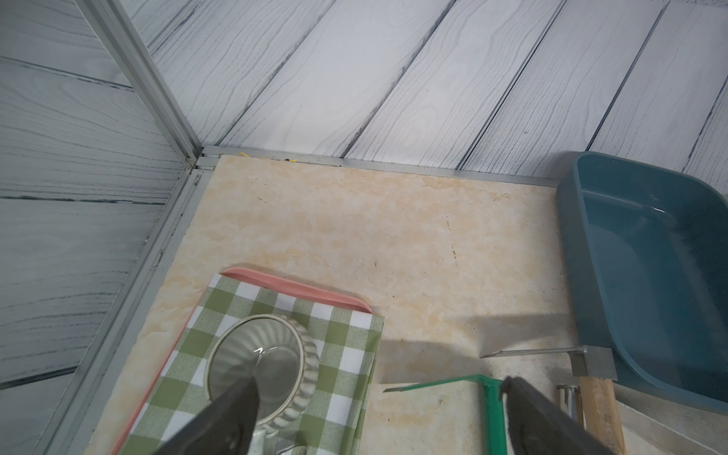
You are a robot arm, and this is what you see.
TCP lateral offset to the ribbed cup seen at <262, 363>:
12 centimeters to the left
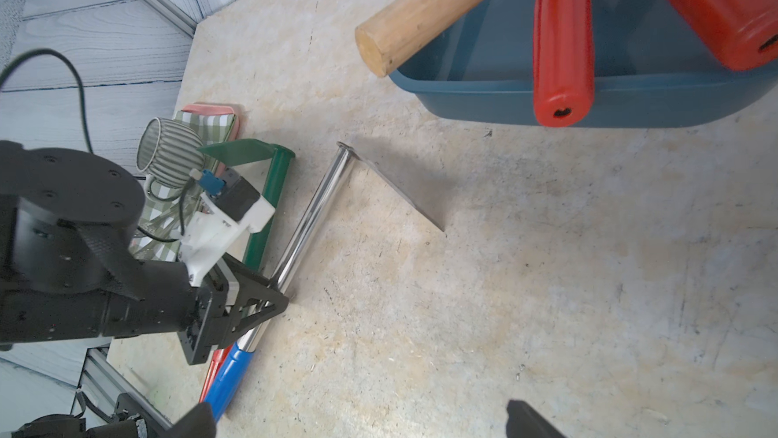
TCP lateral offset to the small hoe seen at <311, 219>:
6 centimeters to the left
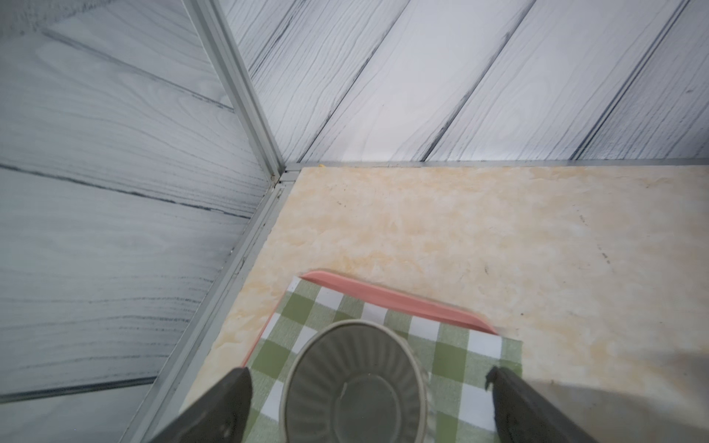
TCP lateral offset to the pink tray seen at <384, 299>:
2 centimeters to the right
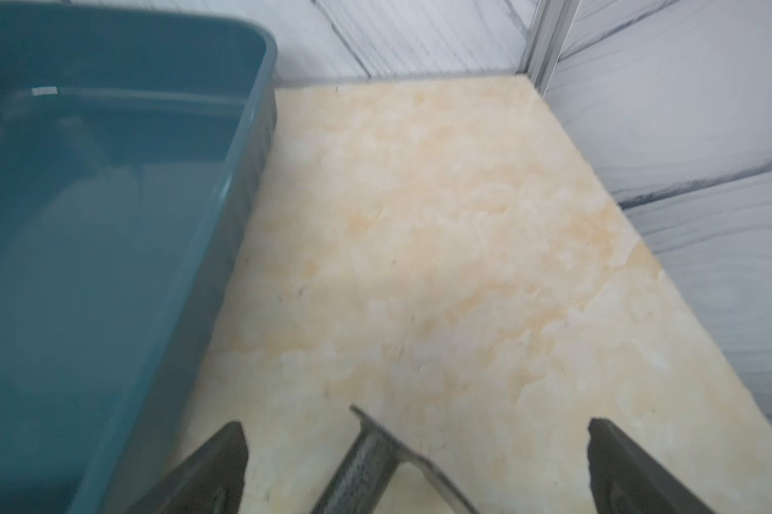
TCP lateral offset to the grey textured shaft seen at <366, 458>:
2 centimeters to the left
